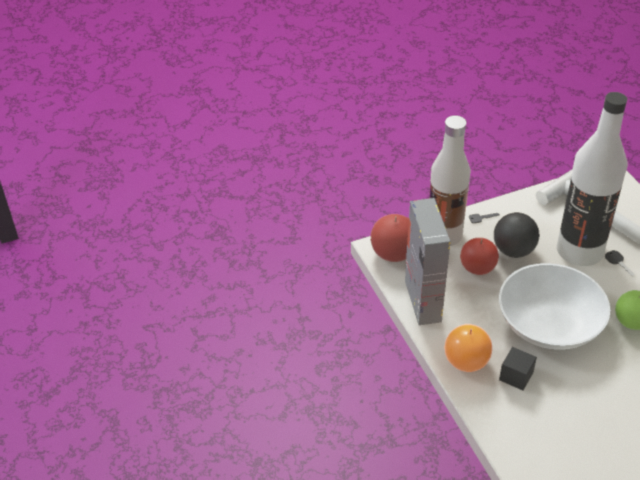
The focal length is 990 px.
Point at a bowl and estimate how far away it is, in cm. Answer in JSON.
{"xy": [554, 306], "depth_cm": 150.8}
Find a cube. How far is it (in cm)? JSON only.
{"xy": [517, 368], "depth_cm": 138.3}
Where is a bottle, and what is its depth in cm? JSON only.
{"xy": [451, 179], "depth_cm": 151.1}
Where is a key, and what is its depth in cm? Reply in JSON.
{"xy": [617, 259], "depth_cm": 157.8}
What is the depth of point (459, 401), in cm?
139.1
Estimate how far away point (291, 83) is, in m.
2.964
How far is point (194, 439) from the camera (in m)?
2.071
